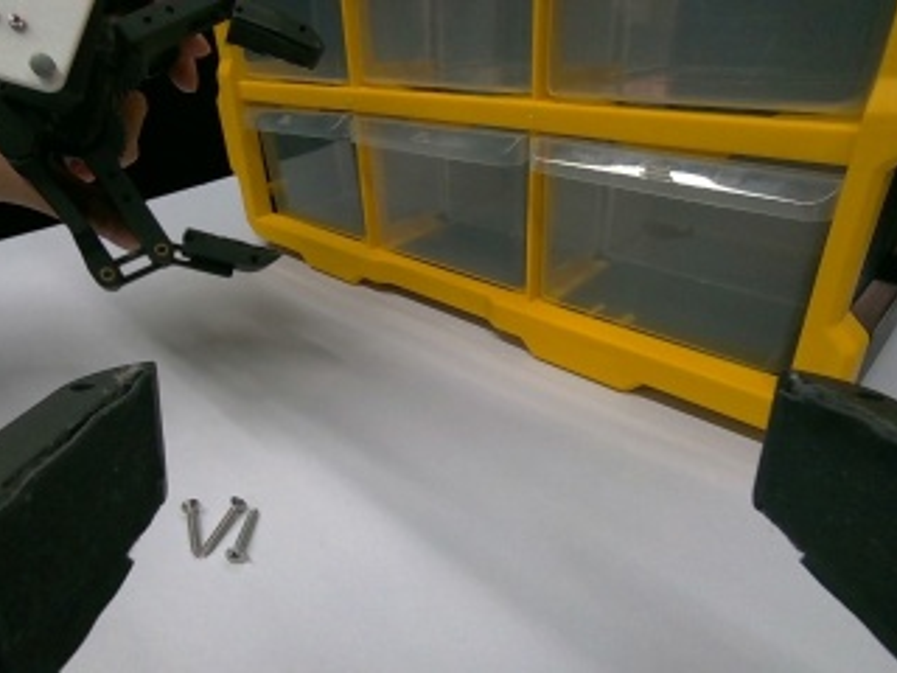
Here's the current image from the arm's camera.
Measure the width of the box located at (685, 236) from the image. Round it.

~11 cm

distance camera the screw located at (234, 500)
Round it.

~23 cm

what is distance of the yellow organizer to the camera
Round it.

~25 cm

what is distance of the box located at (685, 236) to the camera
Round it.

~24 cm

